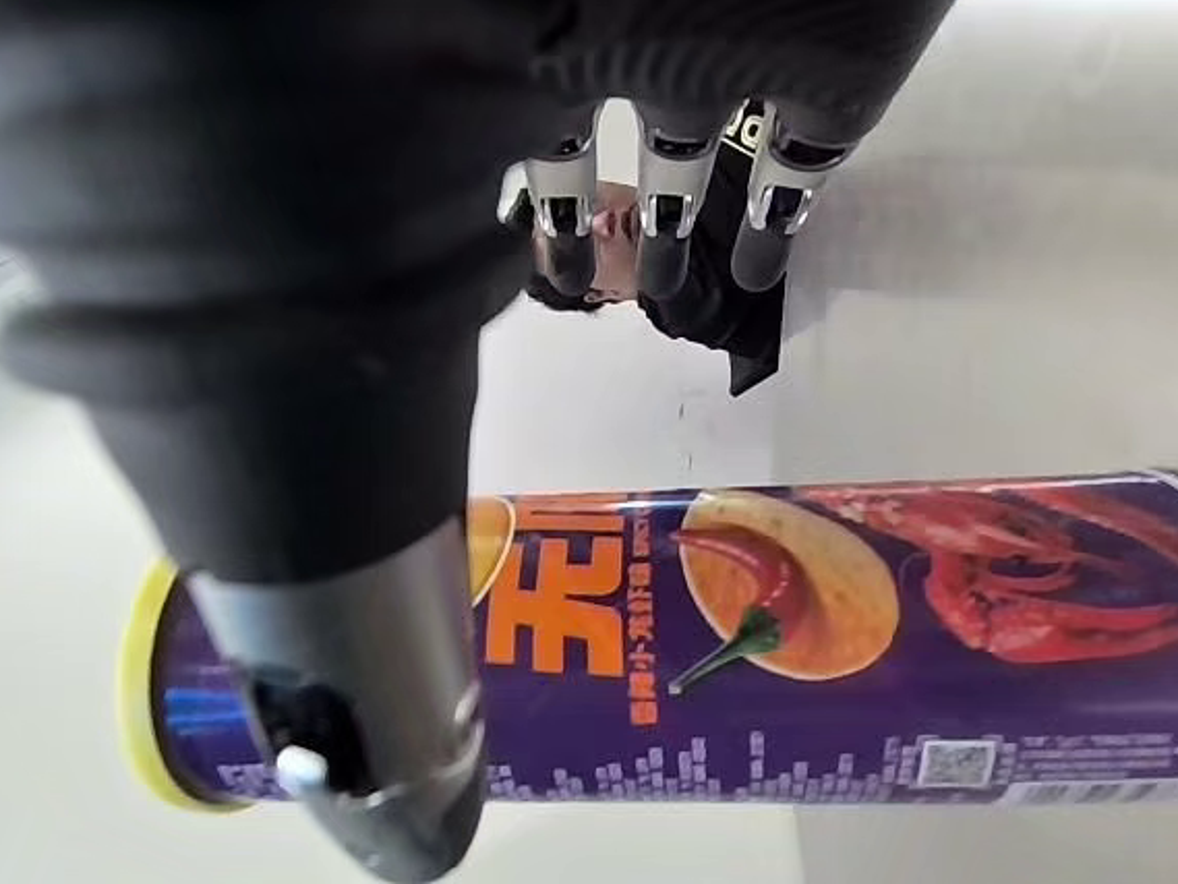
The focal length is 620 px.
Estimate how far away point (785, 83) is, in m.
0.072
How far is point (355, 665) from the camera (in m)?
0.067
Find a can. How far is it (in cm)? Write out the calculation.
Pixel: (974, 640)
Edge pixels: (861, 484), (867, 803)
Span in pixels = √((867 − 861)² + (803 − 484)²) = 319 px
Actual span ≈ 5.6 cm
Distance from the camera = focal length × actual span ÷ span in pixels = 620 × 5.6 ÷ 319 = 10.9 cm
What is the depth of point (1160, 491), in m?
0.117
